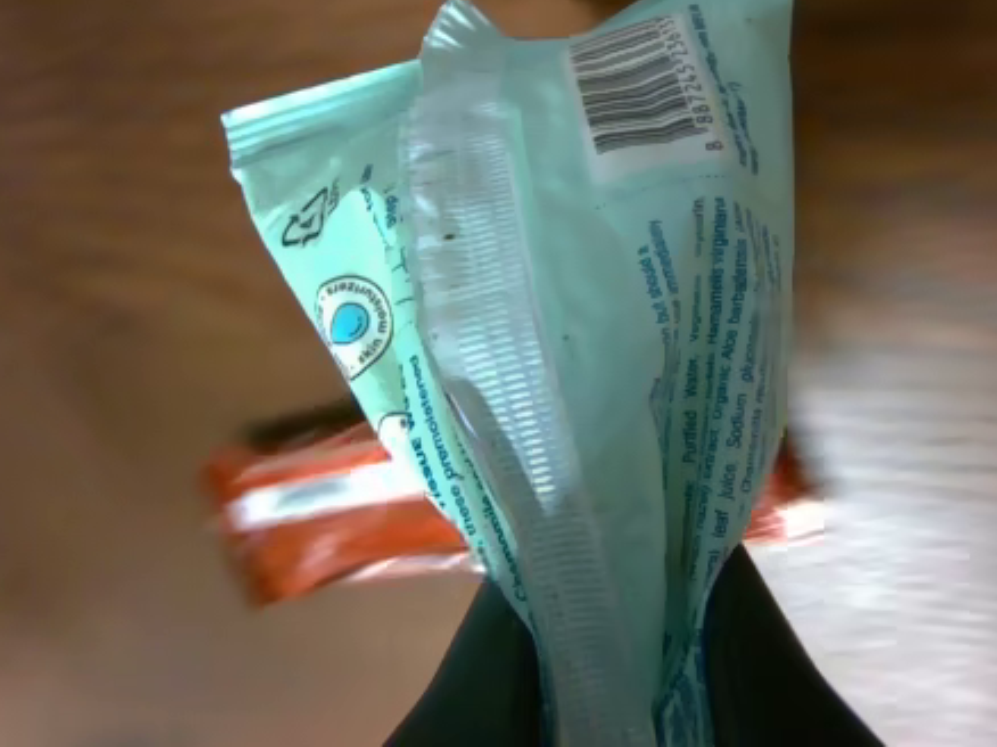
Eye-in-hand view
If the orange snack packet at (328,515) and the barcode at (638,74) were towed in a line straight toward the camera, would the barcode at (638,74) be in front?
Yes.
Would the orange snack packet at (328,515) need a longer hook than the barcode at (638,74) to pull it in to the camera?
Yes.
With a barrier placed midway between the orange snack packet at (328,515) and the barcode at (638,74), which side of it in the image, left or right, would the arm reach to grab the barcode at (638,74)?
Right.
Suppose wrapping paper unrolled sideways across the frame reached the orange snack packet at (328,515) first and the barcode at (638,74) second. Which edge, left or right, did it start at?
Left.
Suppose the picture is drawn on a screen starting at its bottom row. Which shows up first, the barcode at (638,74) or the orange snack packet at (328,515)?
The orange snack packet.
